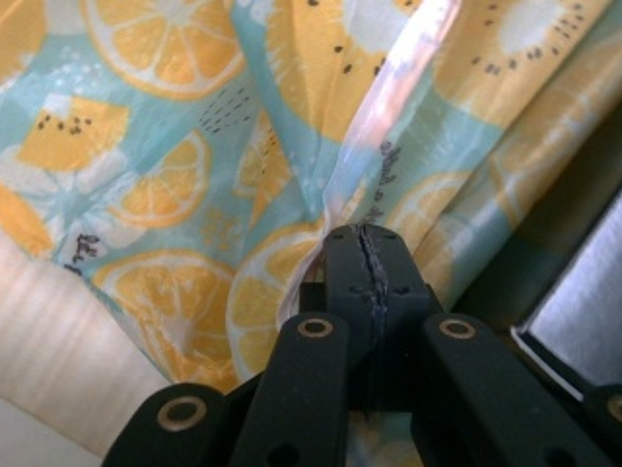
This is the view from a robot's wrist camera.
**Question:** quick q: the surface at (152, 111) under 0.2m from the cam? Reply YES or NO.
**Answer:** YES

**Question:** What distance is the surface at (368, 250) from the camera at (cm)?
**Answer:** roughly 9.2cm

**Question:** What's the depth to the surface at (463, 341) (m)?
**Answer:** roughly 0.068m

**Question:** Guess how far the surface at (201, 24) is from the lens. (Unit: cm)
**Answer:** roughly 11.4cm

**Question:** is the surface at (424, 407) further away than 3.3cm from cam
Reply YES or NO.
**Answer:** YES

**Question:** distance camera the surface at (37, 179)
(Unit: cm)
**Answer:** roughly 11.3cm

